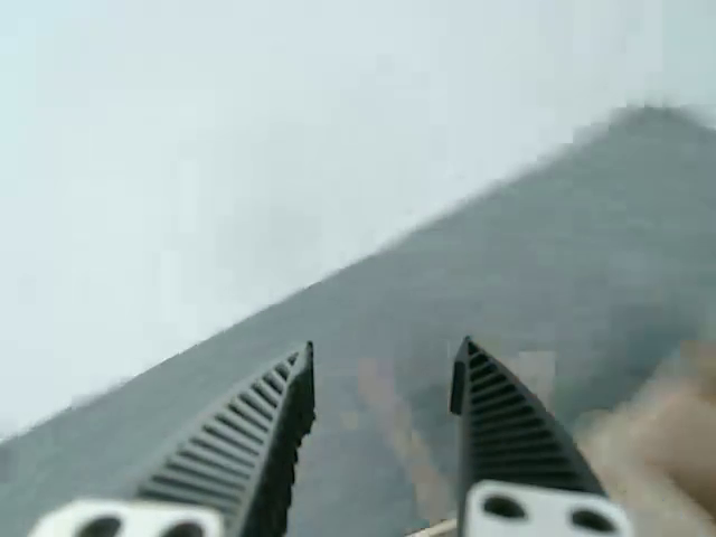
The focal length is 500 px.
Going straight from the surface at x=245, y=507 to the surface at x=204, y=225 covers 39.1 cm.
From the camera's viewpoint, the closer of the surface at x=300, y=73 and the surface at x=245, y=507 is the surface at x=245, y=507.
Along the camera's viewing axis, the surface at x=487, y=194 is 61.6 cm out.
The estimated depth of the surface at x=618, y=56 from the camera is 66.2 cm.
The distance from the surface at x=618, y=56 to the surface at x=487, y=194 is 26.5 cm.
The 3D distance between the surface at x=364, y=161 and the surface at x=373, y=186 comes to 3.4 cm.
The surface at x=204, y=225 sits 44.3 cm from the camera.
